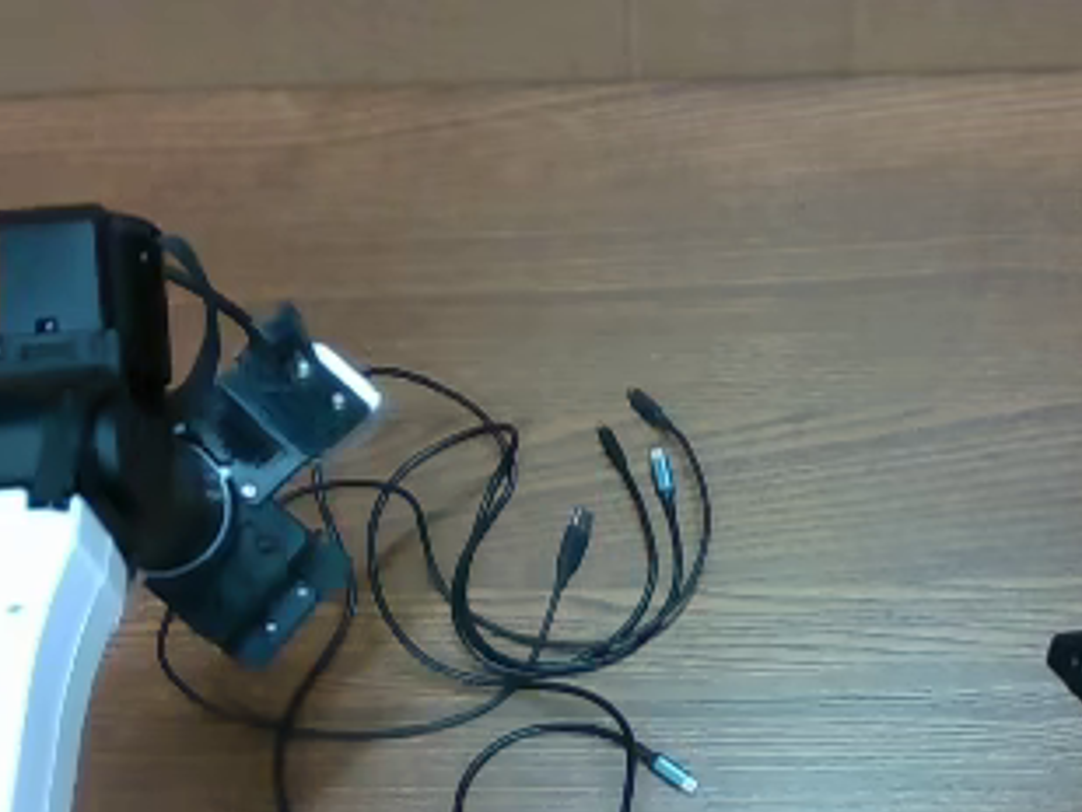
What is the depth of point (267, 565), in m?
0.686
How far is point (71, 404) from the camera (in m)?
0.507
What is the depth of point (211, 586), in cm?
68.6
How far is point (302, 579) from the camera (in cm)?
70.6
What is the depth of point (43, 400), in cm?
50.8
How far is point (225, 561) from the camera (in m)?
0.686
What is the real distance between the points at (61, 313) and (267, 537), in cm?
14.5
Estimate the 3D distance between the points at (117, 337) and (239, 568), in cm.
14.2
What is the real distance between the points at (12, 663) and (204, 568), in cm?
21.7
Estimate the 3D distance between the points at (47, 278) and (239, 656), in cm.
19.5
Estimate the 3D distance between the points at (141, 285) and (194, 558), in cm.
11.5
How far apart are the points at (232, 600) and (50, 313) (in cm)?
15.7
